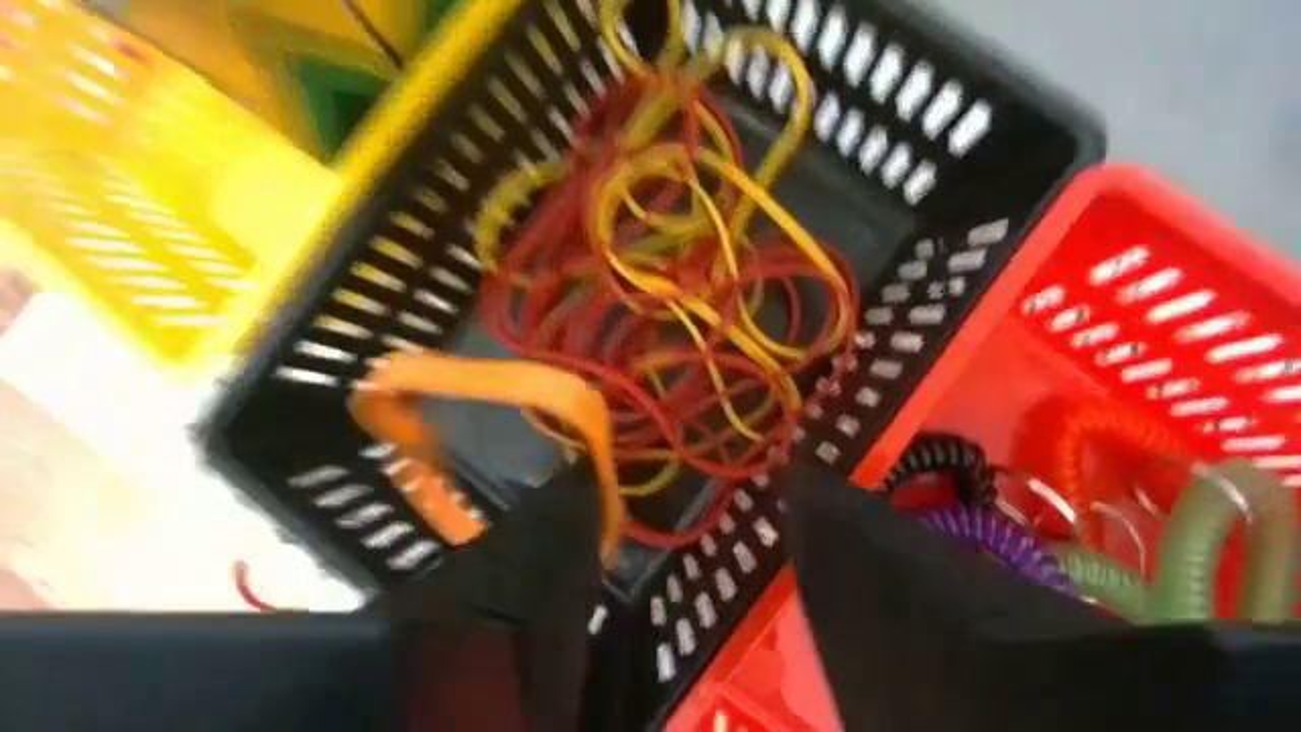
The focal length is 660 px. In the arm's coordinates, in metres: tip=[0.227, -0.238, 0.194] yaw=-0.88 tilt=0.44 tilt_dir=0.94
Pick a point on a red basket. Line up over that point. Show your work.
Red basket: at (1153, 326)
Going straight down, the gripper lands at: (713, 459)
Gap right in the image: about 0.093 m
Gap up in the image: about 0.029 m
Image right, in the arm's axes = (cos(yaw), sin(yaw)) = (cos(-0.88), sin(-0.88)) = (0.637, -0.771)
Image up, in the arm's axes = (-sin(yaw), cos(yaw)) = (0.771, 0.637)
Move = gap right * image right + gap up * image up = 0.093 * (0.637, -0.771) + 0.029 * (0.771, 0.637) = (0.082, -0.053) m
New position = tip + move = (0.227, -0.238) + (0.082, -0.053) = (0.309, -0.291) m
Length of the move = sqrt(0.082^2 + (-0.053)^2) = 0.098 m
Already lined up (within 0.02 m)? 0.098 >= 0.02, so no
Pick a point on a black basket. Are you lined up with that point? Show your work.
Black basket: at (946, 149)
Going straight down, the gripper lands at: (713, 459)
Gap right in the image: about 0.050 m
Gap up in the image: about 0.069 m
Image right, in the arm's axes = (cos(yaw), sin(yaw)) = (cos(-0.88), sin(-0.88)) = (0.637, -0.771)
Image up, in the arm's axes = (-sin(yaw), cos(yaw)) = (0.771, 0.637)
Move = gap right * image right + gap up * image up = 0.050 * (0.637, -0.771) + 0.069 * (0.771, 0.637) = (0.085, 0.005) m
New position = tip + move = (0.227, -0.238) + (0.085, 0.005) = (0.312, -0.233) m
Length of the move = sqrt(0.085^2 + 0.005^2) = 0.085 m
Lined up (within 0.02 m)? 0.085 >= 0.02, so no
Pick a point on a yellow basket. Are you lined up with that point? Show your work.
Yellow basket: at (165, 200)
Going straight down, the gripper lands at: (713, 459)
Gap right in the image: about -0.155 m
Gap up in the image: about 0.070 m
Image right, in the arm's axes = (cos(yaw), sin(yaw)) = (cos(-0.88), sin(-0.88)) = (0.637, -0.771)
Image up, in the arm's axes = (-sin(yaw), cos(yaw)) = (0.771, 0.637)
Move = gap right * image right + gap up * image up = -0.155 * (0.637, -0.771) + 0.070 * (0.771, 0.637) = (-0.045, 0.164) m
New position = tip + move = (0.227, -0.238) + (-0.045, 0.164) = (0.182, -0.074) m
Length of the move = sqrt((-0.045)^2 + 0.164^2) = 0.170 m
Lined up (within 0.02 m)? 0.170 >= 0.02, so no
